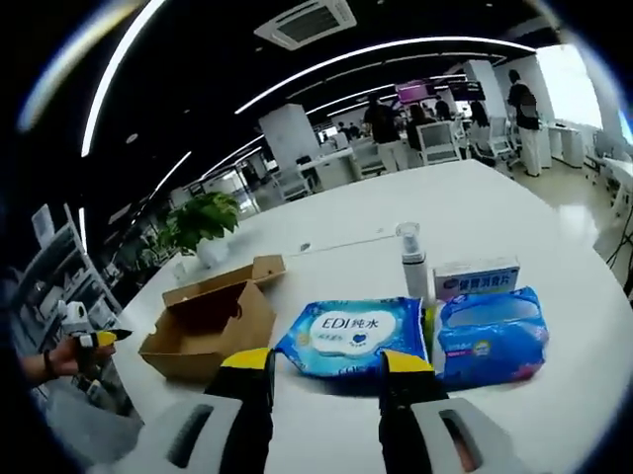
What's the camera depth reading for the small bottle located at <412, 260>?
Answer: Approx. 23 centimeters
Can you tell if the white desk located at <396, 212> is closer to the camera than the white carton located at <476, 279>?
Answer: No
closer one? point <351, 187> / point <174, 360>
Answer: Point <174, 360>
